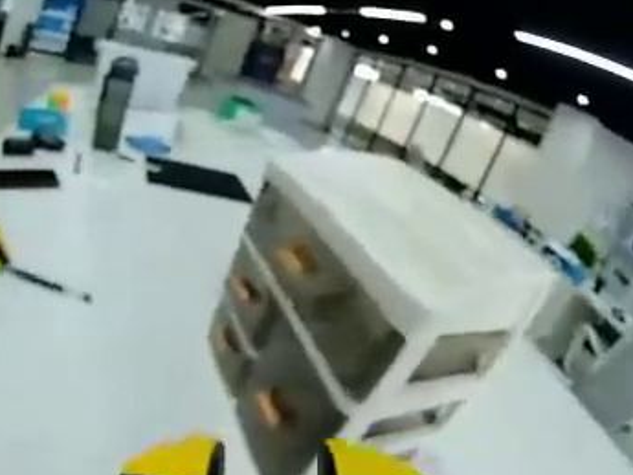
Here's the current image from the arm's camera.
| extra camera distance the spot at pixel 26,32 compared to the spot at pixel 382,340 (m) | 3.99 |
| 3D dist the spot at pixel 79,270 to the spot at pixel 415,74 (m) | 6.25 |
| closest between the spot at pixel 230,402 and the spot at pixel 336,76 | spot at pixel 230,402 |
| the spot at pixel 336,76 → the spot at pixel 230,402 length (m) | 6.45 |
| measured depth of the spot at pixel 415,74 (m) | 5.75 |
| the spot at pixel 501,110 depth value (m) | 5.20 |
